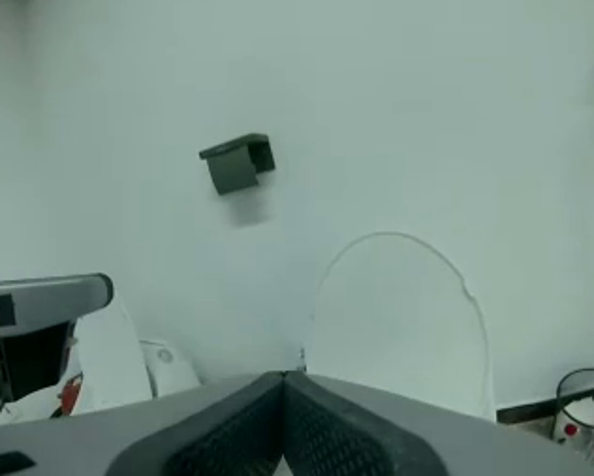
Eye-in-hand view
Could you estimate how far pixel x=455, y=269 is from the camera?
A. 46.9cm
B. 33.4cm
A. 46.9cm
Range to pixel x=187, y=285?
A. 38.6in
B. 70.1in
A. 38.6in
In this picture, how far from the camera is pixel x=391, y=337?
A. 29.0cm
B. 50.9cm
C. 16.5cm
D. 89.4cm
B. 50.9cm
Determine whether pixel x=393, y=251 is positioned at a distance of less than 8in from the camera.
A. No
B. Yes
A. No
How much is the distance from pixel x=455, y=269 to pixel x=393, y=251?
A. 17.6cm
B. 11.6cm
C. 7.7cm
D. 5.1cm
B. 11.6cm
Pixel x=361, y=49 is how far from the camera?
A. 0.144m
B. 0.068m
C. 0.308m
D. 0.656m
D. 0.656m
